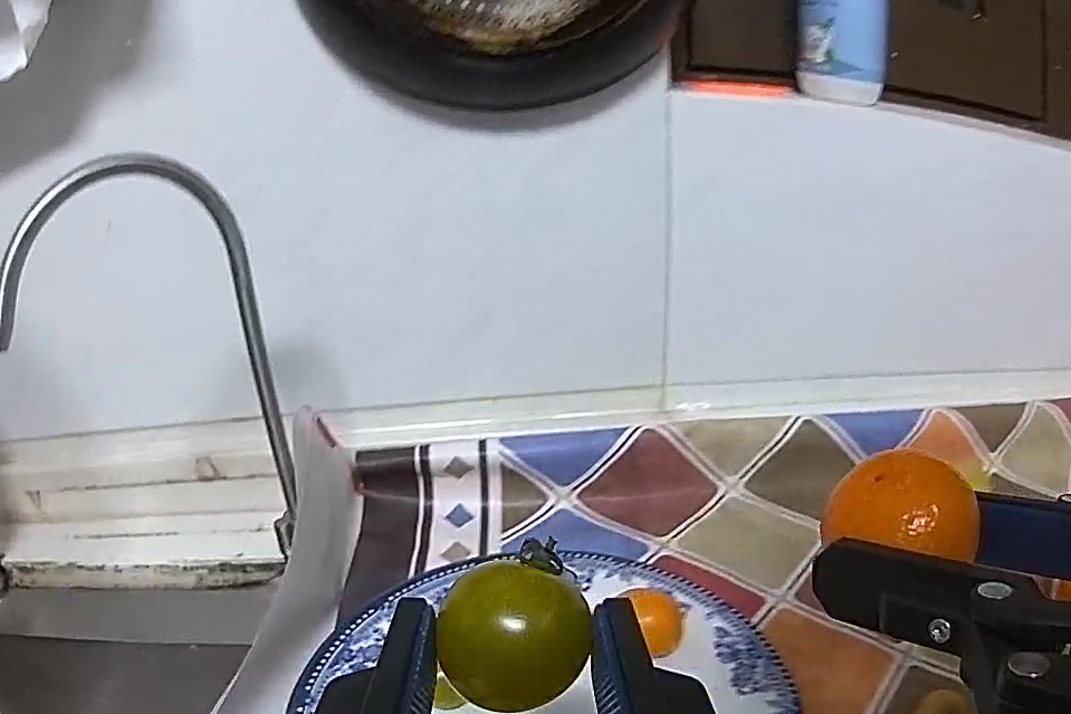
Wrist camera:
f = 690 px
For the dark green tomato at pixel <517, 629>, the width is 2.7 centimeters.
